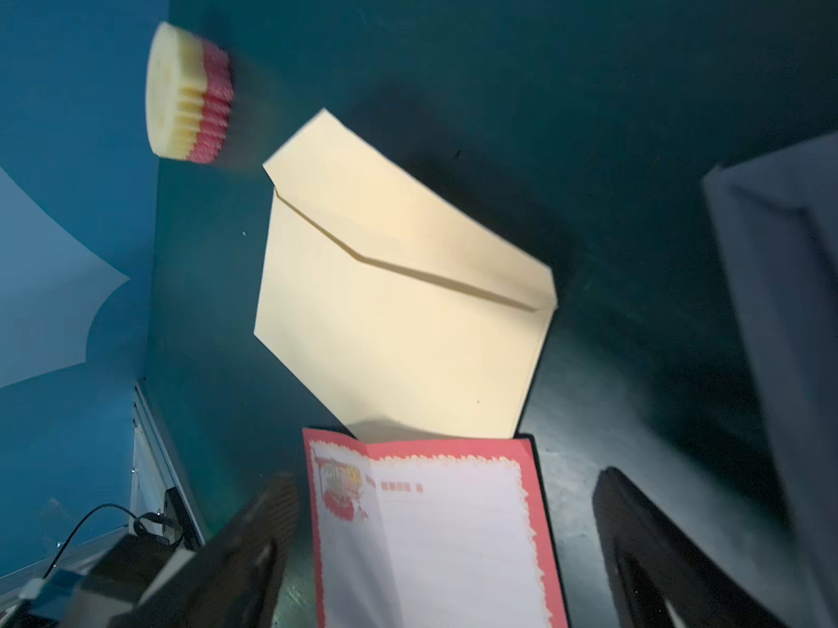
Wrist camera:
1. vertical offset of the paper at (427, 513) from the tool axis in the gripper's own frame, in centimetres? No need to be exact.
You'd move 8cm down.
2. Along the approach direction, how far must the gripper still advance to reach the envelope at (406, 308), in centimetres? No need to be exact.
Estimated 9cm.
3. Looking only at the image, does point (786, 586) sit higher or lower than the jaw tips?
In the image, point (786, 586) appears lower than the jaw tips.
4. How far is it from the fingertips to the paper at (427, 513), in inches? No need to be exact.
Around 4in to the paper at (427, 513).
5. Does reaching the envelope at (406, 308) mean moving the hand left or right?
Left, no doubt.
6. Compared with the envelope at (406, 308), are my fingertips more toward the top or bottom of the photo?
The fingertips are nearer the bottom of the photo than the envelope at (406, 308).
